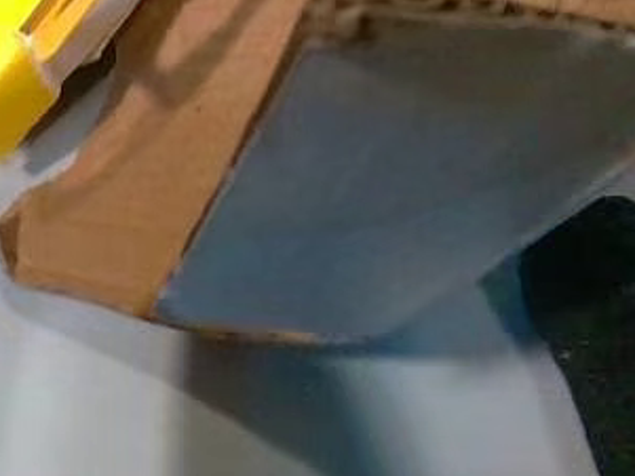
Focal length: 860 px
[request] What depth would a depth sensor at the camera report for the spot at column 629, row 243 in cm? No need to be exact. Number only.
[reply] 9
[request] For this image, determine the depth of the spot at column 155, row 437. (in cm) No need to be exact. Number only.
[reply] 11
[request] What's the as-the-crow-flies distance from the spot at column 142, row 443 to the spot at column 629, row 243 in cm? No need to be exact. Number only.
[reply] 7
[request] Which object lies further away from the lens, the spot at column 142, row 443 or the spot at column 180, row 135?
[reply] spot at column 180, row 135
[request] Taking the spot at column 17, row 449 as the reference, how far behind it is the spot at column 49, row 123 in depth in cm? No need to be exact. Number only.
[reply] 5
